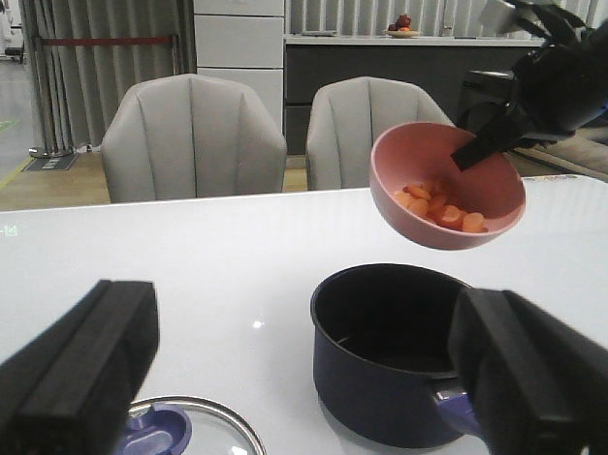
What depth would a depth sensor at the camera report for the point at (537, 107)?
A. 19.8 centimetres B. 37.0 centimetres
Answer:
B. 37.0 centimetres
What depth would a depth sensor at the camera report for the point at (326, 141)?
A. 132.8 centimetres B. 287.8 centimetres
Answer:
A. 132.8 centimetres
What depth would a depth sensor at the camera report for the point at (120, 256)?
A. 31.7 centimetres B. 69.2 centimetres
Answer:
B. 69.2 centimetres
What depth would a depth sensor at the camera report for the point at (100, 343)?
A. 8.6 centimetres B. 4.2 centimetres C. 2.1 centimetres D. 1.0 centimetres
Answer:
A. 8.6 centimetres
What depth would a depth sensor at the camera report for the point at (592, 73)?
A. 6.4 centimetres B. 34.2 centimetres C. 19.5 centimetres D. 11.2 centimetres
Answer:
B. 34.2 centimetres
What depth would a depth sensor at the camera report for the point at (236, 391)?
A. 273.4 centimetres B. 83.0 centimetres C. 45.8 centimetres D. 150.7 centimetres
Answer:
C. 45.8 centimetres
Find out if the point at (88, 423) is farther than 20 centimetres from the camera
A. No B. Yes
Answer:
A. No
